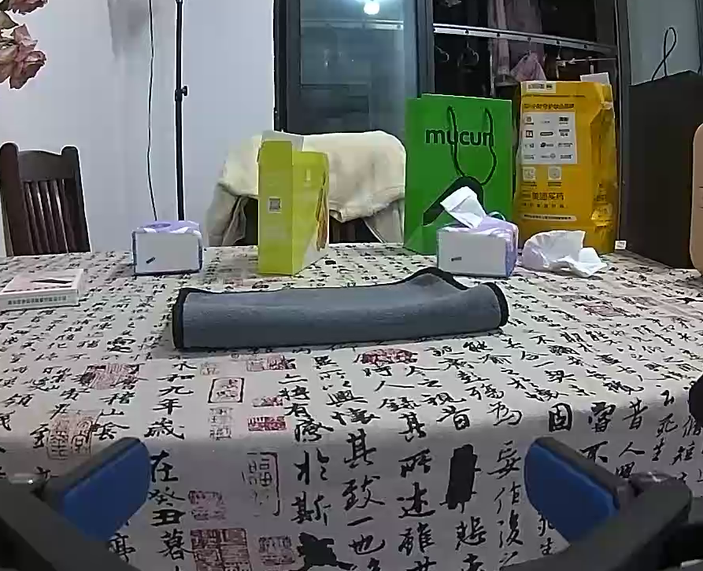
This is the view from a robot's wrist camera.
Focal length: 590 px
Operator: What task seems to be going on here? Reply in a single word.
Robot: Folding
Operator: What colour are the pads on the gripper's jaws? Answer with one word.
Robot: Blue
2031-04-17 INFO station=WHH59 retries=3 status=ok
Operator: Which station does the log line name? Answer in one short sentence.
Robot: The log line names station WHH59.
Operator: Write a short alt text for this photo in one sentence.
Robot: A gripper faces a folded grey cloth on a table covered with a calligraphy-print cloth, with bags and tissue packs behind.
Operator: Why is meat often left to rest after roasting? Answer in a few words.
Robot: So it keeps its juices
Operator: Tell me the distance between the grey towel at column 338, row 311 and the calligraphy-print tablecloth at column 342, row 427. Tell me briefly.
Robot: Looks like 16.8 cm.
